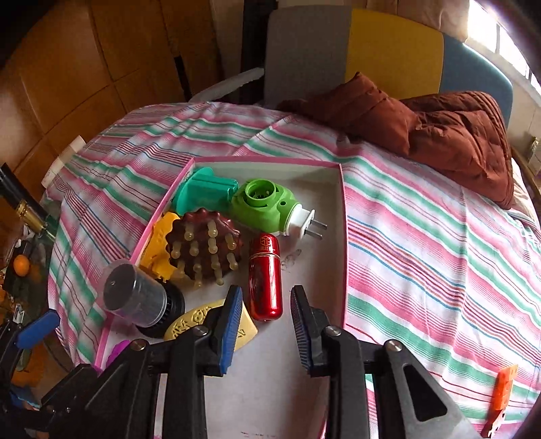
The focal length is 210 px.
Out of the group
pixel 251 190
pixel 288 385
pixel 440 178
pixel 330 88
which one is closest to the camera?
pixel 288 385

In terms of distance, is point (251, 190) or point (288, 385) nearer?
point (288, 385)

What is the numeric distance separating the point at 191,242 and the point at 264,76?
974mm

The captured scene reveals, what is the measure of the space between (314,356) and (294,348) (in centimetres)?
8.9

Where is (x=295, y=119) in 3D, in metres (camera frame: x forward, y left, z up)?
(0.341, -0.055, 0.218)

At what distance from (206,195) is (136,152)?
0.302 metres

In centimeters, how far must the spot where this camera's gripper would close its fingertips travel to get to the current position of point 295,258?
6.6

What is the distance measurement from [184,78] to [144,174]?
984mm

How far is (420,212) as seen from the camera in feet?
0.692

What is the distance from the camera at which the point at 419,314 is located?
0.148m

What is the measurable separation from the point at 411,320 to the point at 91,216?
459 millimetres

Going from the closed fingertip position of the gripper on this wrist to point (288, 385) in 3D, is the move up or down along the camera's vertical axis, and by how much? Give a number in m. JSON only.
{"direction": "down", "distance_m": 0.078}

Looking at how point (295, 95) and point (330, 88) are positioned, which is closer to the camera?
point (330, 88)

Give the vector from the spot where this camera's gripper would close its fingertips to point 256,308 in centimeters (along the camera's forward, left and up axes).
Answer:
(1.9, 0.8, -1.8)

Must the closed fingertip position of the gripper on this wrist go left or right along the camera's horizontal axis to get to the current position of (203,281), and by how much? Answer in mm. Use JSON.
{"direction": "left", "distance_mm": 58}

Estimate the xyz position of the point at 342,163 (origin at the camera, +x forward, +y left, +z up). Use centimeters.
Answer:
(26.3, -10.6, 10.0)

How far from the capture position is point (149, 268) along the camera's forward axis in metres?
0.170

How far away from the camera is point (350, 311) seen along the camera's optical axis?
0.519ft

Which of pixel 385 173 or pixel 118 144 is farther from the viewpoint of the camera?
pixel 118 144

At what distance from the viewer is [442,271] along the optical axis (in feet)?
0.550

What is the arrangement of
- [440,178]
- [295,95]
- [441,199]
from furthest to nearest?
[295,95] > [440,178] > [441,199]

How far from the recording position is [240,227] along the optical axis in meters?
0.199

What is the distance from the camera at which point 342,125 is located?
29.6 centimetres

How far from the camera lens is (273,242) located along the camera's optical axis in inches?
6.85

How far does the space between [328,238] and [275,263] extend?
62 millimetres

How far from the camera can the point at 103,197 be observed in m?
0.278

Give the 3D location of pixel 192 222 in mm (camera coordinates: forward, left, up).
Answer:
(152, 56, 10)
